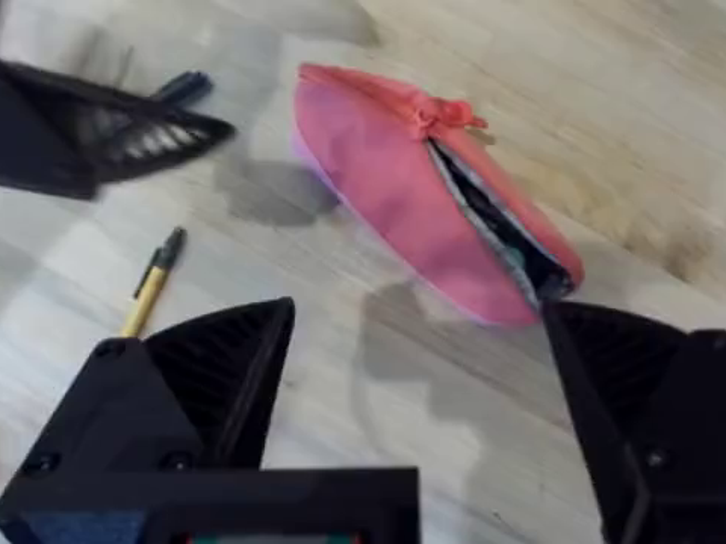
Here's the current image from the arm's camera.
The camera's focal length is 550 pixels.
I want to know how far pixel x=424, y=333 is from the camera.
410 millimetres

Find the depth of pixel x=260, y=206.
427 millimetres

I want to know how far pixel x=380, y=162 is from the camera.
343 millimetres

